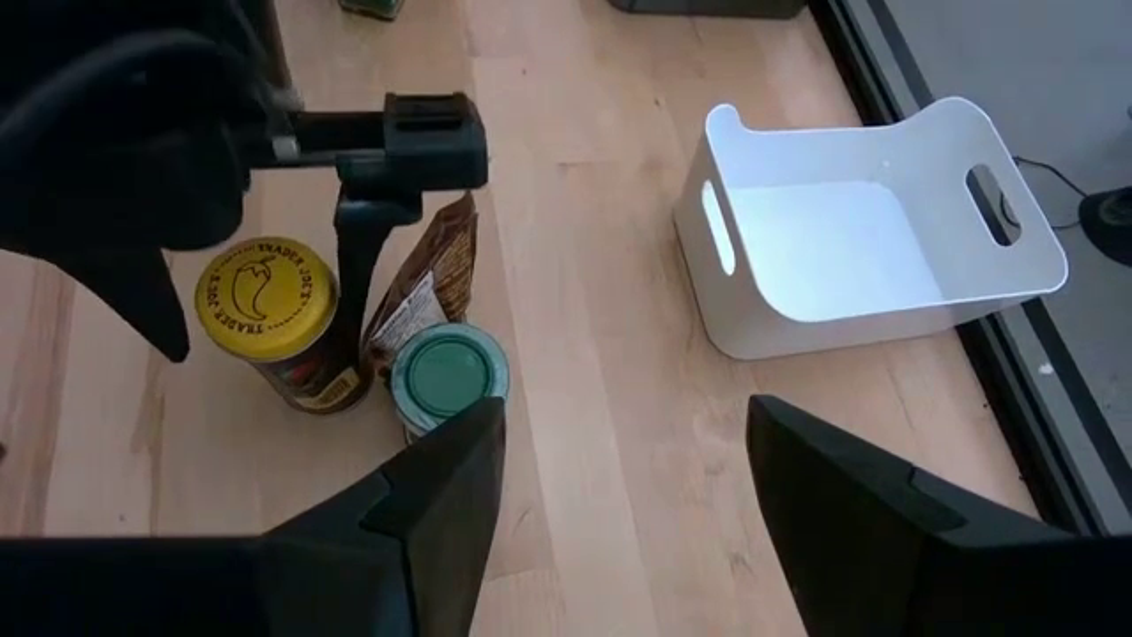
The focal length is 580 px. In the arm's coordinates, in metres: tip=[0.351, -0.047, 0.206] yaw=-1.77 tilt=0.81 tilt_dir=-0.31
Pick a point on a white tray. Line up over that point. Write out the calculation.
White tray: pixel (885, 223)
Where the gripper would land: (542, 529)
Error right in the picture ≈ 0.242 m
Error up in the picture ≈ 0.208 m
Picture right, in the arm's axes = (cos(yaw), sin(yaw)) = (cos(-1.77), sin(-1.77)) = (-0.198, -0.980)
Picture up, in the arm's axes = (-sin(yaw), cos(yaw)) = (0.980, -0.198)
Move = error right · picture right + error up · picture up = 0.242 · (-0.198, -0.980) + 0.208 · (0.980, -0.198) = (0.156, -0.278) m
Target = tip + move = (0.351, -0.047) + (0.156, -0.278) = (0.507, -0.325) m
Distance to move = √(0.156² + (-0.278)²) = 0.319 m
Lined up to begin with (within 0.02 m)? 0.319 ≥ 0.02, so no
